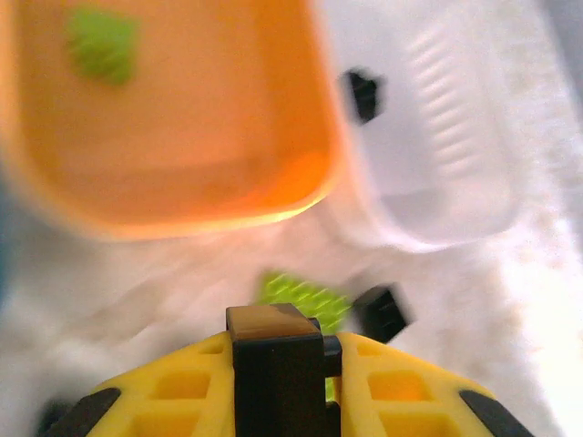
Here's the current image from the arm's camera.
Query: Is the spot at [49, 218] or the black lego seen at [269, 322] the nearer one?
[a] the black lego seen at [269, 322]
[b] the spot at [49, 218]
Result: [a]
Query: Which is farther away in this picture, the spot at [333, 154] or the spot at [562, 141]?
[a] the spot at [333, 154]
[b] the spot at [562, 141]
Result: [b]
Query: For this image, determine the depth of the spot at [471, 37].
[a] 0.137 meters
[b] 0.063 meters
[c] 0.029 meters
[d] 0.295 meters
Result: [d]
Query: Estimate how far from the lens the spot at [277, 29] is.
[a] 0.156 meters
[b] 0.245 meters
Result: [b]
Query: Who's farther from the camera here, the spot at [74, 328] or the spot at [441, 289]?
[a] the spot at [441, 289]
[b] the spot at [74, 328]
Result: [a]
